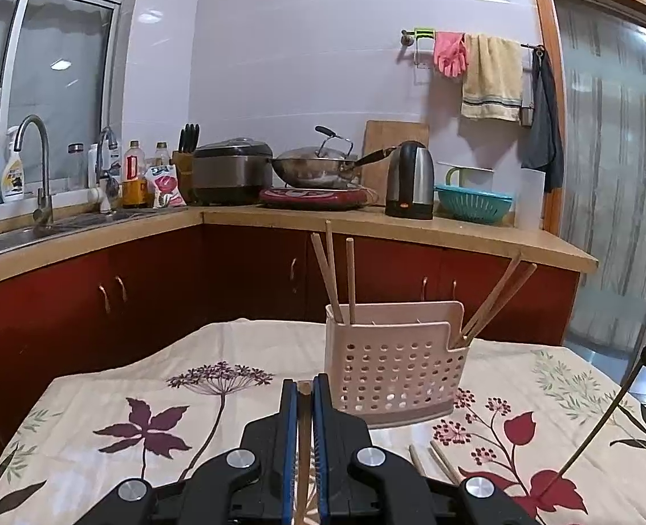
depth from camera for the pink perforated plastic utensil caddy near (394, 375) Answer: 38.8 centimeters, roughly.
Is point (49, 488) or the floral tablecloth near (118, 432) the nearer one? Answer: Going with point (49, 488).
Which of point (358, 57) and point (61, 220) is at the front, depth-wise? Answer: Point (61, 220) is in front.
